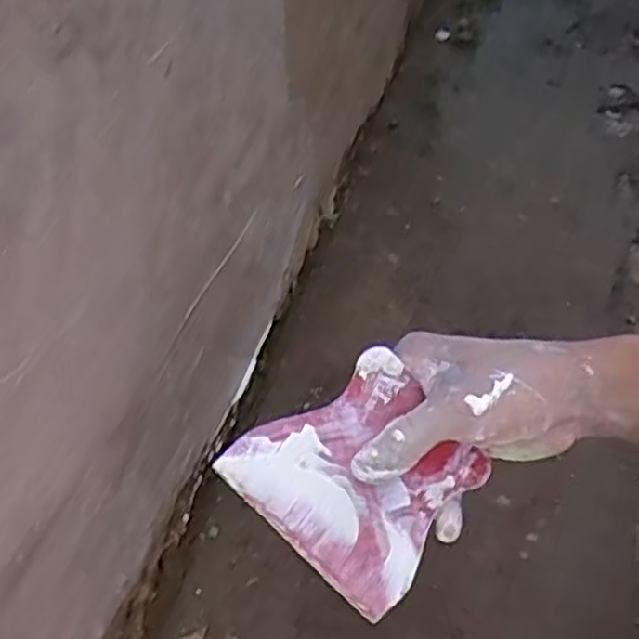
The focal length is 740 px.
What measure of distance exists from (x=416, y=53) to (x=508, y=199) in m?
0.360

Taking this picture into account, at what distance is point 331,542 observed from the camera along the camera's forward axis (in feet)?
1.322

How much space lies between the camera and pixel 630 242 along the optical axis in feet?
3.208

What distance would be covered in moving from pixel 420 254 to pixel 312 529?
58.2 cm

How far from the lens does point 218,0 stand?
43.3 cm

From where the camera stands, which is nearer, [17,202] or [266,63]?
[17,202]

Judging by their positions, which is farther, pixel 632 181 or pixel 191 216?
pixel 632 181

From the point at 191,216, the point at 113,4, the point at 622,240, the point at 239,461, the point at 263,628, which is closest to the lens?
the point at 113,4

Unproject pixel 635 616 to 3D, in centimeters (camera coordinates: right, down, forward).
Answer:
(26.6, 25.0, 62.8)

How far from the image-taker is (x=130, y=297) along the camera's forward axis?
41.3cm

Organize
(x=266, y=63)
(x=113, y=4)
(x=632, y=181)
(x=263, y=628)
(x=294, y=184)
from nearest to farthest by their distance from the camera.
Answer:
(x=113, y=4) < (x=266, y=63) < (x=263, y=628) < (x=294, y=184) < (x=632, y=181)

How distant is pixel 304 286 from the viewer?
0.856 metres

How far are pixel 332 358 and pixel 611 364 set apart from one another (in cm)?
42.6

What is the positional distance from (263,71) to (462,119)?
761 millimetres

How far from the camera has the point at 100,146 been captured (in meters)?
0.331

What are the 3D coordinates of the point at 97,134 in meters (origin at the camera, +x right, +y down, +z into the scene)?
(-0.097, -0.081, 0.327)

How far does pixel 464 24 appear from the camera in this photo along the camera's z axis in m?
1.469

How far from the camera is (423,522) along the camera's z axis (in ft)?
1.341

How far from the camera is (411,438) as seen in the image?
0.372m

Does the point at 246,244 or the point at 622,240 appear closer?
the point at 246,244

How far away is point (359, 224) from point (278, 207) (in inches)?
11.42

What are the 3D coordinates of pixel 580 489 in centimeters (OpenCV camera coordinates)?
(24.5, 16.0, 70.1)

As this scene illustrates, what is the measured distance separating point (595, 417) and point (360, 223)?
59.0 cm
